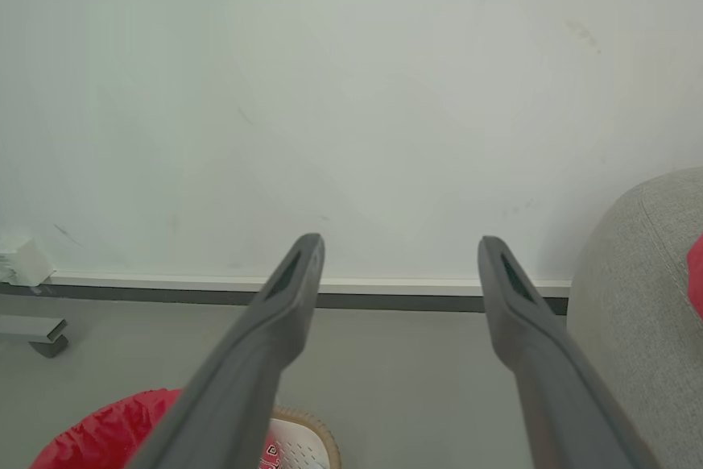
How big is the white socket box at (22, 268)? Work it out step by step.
Physical size ≈ 11.8 cm
Opposite edges: (1, 238), (36, 287)
Size in pixels = √((36 − 1)² + (287 − 238)²) = 60 px
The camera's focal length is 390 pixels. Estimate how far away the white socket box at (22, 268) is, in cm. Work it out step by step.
Distance = focal length × physical size ÷ size in pixels = 390 × 11.8 ÷ 60 = 76.7 cm
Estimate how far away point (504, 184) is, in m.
0.528
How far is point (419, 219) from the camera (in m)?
0.584
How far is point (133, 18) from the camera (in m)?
0.478
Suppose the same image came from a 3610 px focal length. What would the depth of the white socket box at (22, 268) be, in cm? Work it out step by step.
Distance = focal length × physical size ÷ size in pixels = 3610 × 11.8 ÷ 60 = 710.0 cm
